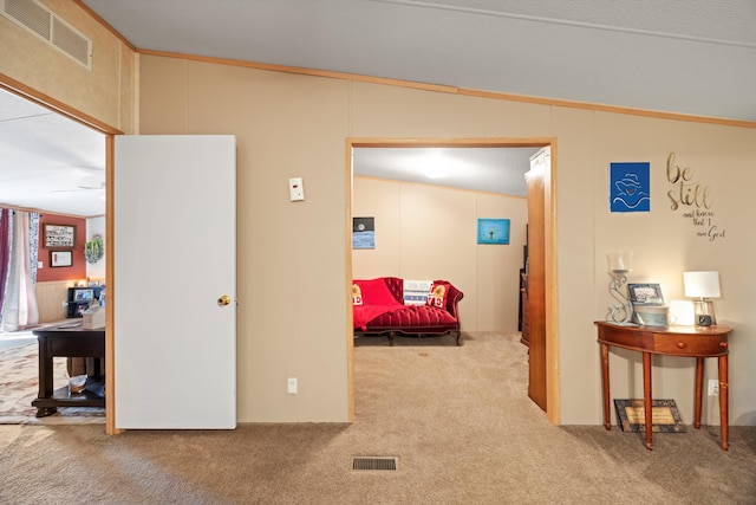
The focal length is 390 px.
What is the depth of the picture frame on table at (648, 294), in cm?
264.8
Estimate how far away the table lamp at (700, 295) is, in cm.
255.1
